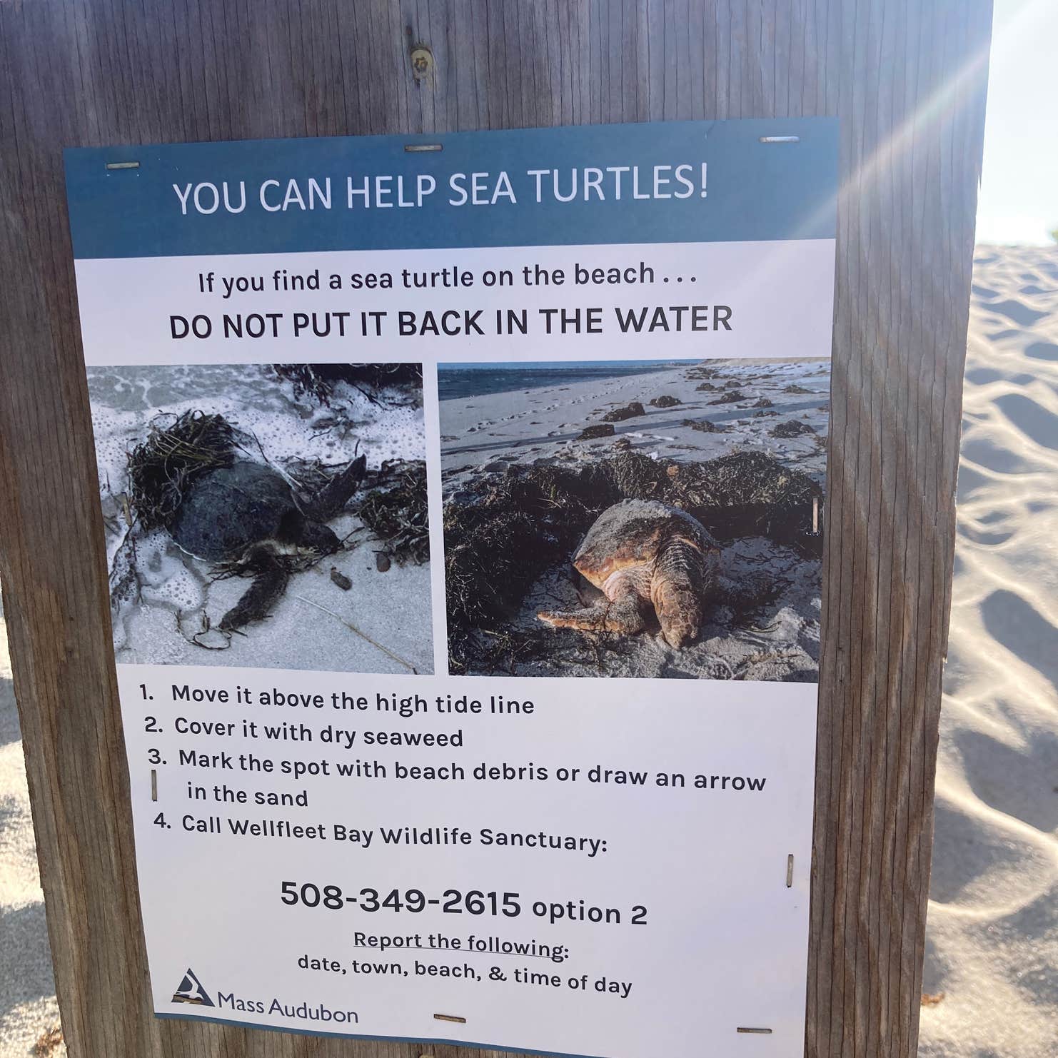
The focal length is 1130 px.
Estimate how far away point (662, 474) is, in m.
0.324
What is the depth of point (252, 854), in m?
0.361
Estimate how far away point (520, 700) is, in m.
0.340
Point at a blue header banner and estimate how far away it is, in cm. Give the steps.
Location: (457, 191)
Edges: (71, 202), (833, 175)
Apparent size = √((833 - 71)² + (202 - 175)²) = 762 px
True size ≈ 21.4 cm
Distance = focal length · true size / apparent size = 1130 · 21.4 / 762 = 31.7 cm
